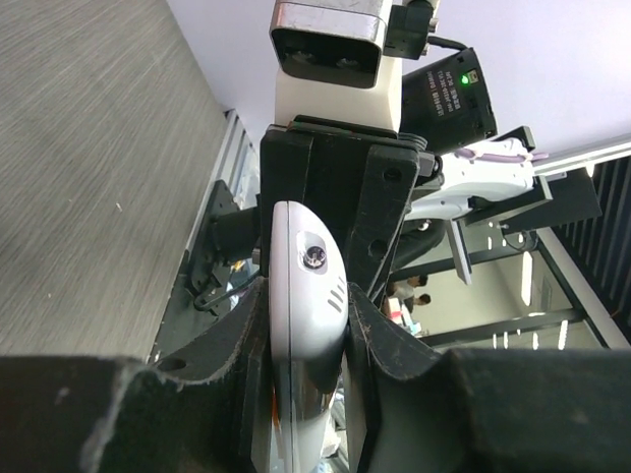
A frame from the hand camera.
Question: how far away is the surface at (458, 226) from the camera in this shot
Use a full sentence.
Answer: The camera sees the surface at (458, 226) at a depth of 1024 millimetres.

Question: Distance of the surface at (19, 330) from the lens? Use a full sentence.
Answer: The distance between the lens and the surface at (19, 330) is 238 millimetres.

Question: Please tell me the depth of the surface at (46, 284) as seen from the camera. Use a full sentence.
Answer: The surface at (46, 284) is at a depth of 263 millimetres.

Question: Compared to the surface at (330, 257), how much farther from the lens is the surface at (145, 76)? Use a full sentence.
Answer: The extra depth of the surface at (145, 76) over the surface at (330, 257) is 347 millimetres.

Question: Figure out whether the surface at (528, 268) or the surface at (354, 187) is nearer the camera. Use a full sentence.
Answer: Looking at the surface at (354, 187) and the surface at (528, 268), what sits nearer the lens is the surface at (354, 187).

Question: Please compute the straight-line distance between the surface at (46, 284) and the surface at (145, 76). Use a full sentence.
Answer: Measured in 3D, the distance from the surface at (46, 284) to the surface at (145, 76) is 283 millimetres.

